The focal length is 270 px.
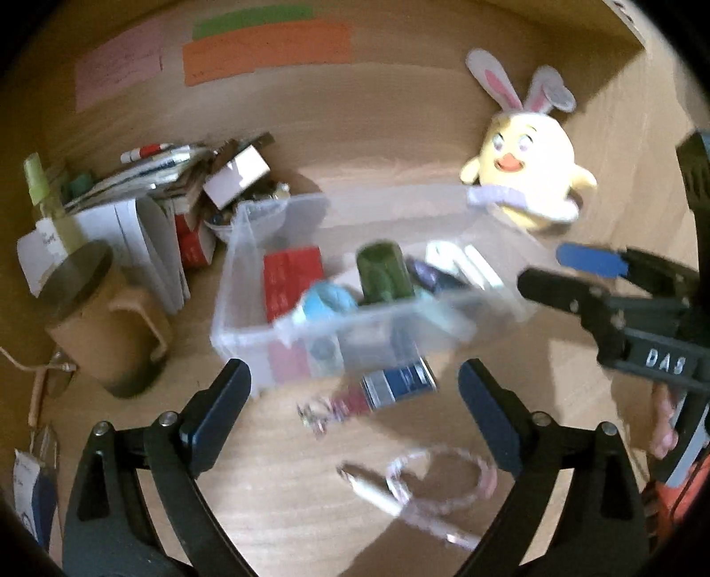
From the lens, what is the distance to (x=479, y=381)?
0.090 m

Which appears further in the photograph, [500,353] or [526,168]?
[526,168]

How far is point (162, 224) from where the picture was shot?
0.212 metres

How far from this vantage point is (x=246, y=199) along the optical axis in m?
0.284

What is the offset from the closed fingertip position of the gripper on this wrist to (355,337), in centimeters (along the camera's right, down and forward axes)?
(0.1, -0.4, 3.1)

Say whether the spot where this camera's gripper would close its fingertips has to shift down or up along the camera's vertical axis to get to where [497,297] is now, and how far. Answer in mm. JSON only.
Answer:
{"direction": "up", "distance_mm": 27}

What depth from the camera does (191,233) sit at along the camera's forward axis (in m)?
0.252

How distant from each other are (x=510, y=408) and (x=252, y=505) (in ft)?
0.543

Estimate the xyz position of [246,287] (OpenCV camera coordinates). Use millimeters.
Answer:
(-86, 1, 206)

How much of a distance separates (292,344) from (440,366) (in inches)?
4.81

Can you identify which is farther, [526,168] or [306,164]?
[306,164]

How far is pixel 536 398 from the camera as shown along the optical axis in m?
0.174

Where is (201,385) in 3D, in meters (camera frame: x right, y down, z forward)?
(-0.127, 0.082, 0.190)

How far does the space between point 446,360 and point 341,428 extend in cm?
10.0

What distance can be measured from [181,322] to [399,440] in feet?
0.759

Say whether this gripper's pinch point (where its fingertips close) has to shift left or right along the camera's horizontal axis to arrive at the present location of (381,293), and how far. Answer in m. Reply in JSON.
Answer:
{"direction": "right", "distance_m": 0.022}

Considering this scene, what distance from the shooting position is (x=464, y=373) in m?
0.104

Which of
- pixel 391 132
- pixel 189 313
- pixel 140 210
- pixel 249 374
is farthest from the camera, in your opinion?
pixel 391 132

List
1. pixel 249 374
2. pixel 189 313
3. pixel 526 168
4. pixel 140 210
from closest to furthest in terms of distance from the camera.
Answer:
1. pixel 249 374
2. pixel 140 210
3. pixel 189 313
4. pixel 526 168

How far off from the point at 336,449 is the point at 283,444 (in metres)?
0.036

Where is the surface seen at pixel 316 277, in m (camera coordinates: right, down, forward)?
(-0.034, -0.009, 0.242)

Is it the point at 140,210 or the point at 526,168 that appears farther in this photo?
the point at 526,168

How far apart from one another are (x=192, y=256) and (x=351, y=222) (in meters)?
0.183

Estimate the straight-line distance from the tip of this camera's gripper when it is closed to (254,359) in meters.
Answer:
0.064

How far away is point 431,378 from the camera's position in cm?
19.2

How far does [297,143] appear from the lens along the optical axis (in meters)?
0.318

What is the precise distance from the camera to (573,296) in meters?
0.101
